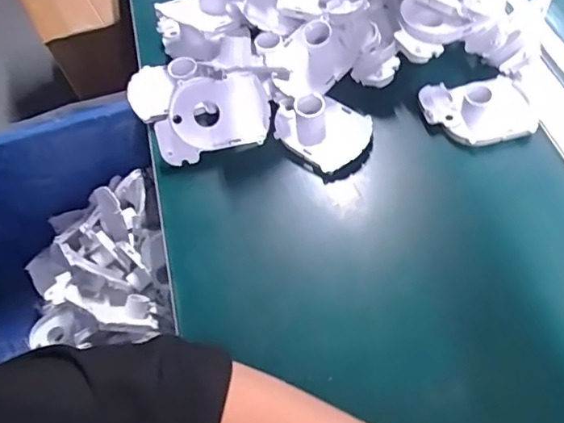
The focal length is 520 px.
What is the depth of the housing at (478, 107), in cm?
47.8
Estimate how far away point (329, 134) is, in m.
0.454
